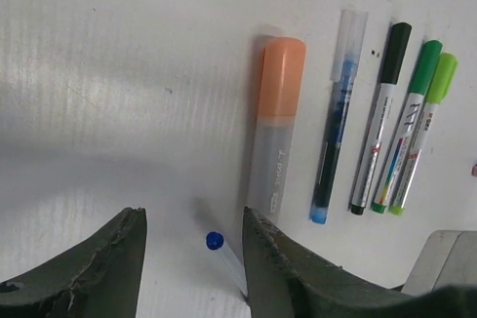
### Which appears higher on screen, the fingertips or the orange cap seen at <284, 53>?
The orange cap seen at <284, 53>.

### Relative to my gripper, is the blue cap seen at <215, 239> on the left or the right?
Right.

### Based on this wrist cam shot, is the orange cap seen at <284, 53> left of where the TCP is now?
Nope.

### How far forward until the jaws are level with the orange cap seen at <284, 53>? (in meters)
About 0.088 meters.

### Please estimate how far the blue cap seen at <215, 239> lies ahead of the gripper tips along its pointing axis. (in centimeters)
About 2.4 centimeters.

